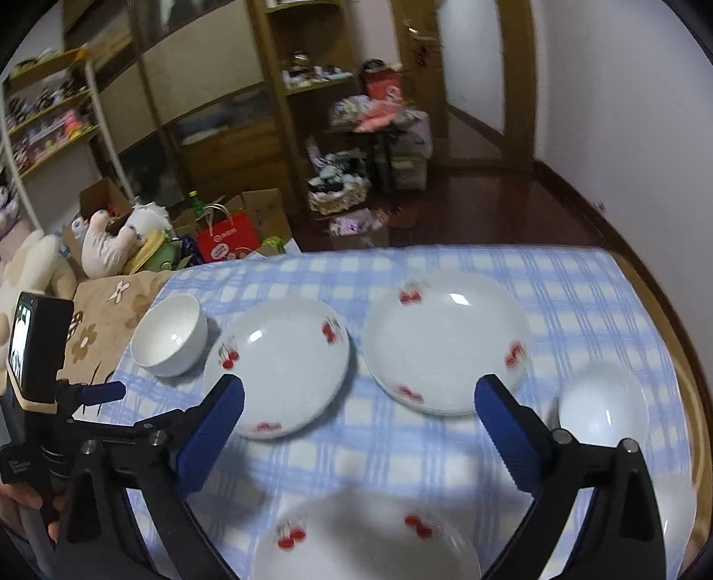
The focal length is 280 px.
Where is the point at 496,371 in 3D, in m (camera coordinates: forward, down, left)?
(0.266, 0.086, -0.149)

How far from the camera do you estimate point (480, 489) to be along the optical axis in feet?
0.59

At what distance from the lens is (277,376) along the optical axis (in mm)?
310

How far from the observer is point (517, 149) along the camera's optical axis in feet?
5.19

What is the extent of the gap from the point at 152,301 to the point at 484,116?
2060mm

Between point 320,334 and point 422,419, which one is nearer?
point 422,419

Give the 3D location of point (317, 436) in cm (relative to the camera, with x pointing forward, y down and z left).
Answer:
(24.9, 14.2, 3.9)

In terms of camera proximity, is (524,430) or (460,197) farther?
(460,197)

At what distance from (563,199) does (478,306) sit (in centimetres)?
165.3

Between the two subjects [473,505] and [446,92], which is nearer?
[473,505]

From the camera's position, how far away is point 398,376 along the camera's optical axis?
0.947 feet

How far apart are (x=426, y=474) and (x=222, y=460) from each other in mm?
211

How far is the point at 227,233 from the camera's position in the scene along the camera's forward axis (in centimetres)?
99.8

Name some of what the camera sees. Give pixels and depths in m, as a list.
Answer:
- white bowl [170, 336]: 0.382 m
- blue checked cloth [567, 286]: 0.320 m

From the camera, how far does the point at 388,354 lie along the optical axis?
31.0 cm

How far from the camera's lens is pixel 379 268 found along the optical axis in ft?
1.36

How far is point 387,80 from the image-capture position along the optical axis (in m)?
1.26

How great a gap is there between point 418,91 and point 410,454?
184.3cm
